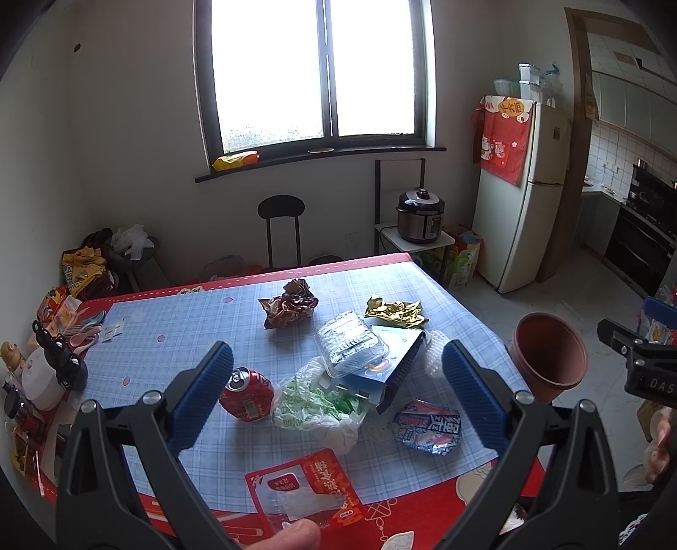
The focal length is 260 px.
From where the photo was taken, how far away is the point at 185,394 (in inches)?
2.75

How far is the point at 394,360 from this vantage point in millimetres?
398

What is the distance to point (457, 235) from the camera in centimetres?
182.0

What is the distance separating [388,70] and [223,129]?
1.101 meters

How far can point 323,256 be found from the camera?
1.730 metres

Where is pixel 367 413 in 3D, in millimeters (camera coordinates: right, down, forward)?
(51, 247, 406)

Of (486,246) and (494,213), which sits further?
(486,246)

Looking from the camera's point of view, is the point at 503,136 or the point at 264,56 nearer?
the point at 264,56

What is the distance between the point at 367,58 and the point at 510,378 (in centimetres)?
175.0

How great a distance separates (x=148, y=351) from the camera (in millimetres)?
514

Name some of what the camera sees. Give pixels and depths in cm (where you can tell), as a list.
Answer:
- gold wrapper (396, 313): 56.7 cm
- blue checked table (178, 326): 59.3 cm
- clear plastic tray (351, 343)
- red flat packet (305, 489): 26.5 cm
- green-and-white plastic bag (315, 402): 36.1 cm
- blue box (394, 364): 39.1 cm

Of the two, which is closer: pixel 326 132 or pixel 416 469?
pixel 416 469

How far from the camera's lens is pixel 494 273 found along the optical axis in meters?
1.675

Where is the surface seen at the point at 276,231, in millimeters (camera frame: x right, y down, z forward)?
(-368, -242, 1505)

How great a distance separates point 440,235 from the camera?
1.470m

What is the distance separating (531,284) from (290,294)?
203.8 centimetres

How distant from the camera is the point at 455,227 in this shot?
6.262 feet

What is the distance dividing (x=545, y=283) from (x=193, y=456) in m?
2.465
